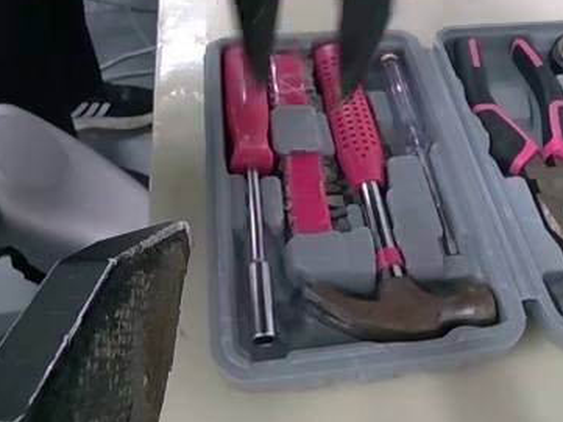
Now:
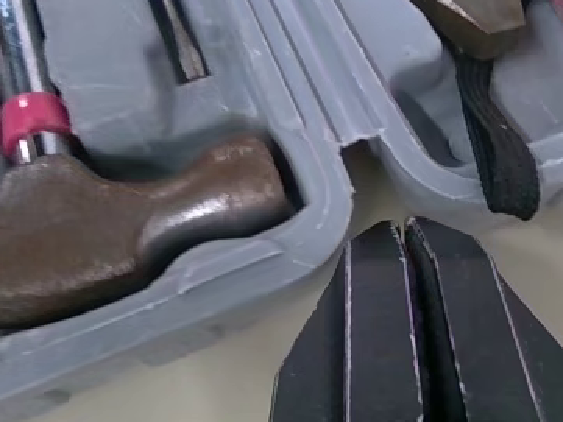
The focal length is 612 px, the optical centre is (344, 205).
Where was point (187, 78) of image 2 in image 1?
[450, 253]
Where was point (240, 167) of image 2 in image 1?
[480, 298]
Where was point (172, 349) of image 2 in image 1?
[441, 366]
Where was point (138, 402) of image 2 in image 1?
[420, 386]
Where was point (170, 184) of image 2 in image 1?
[450, 299]
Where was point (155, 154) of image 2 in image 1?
[437, 284]
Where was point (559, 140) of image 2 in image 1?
out of view
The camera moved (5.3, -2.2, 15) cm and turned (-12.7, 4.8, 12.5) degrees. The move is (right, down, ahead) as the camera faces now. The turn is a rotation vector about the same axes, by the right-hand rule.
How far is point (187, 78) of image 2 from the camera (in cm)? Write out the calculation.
In image 1: (450, 253)
Lens distortion: small
With the camera's turn undone = (450, 253) rotated by (12.7, -4.8, -12.5) degrees = (392, 99)
Shift in x = 392 - 187 = 205 px
Pixels from centre = 392 - 344 = 48 px
Depth = (focal length · move right - pixels from centre · move ahead) / shift = (612 · 5.3 - 48 · 15) / 205 = (3243.6 - 720) / 205 = 2523.6 / 205 = 12.3 cm
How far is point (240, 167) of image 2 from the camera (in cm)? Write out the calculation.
In image 1: (480, 298)
Lens distortion: small
With the camera's turn undone = (480, 298) rotated by (12.7, -4.8, -12.5) degrees = (429, 137)
Shift in x = 429 - 240 = 189 px
Pixels from centre = 429 - 344 = 85 px
Depth = (focal length · move right - pixels from centre · move ahead) / shift = (612 · 5.3 - 85 · 15) / 189 = (3243.6 - 1275) / 189 = 1968.6 / 189 = 10.4 cm
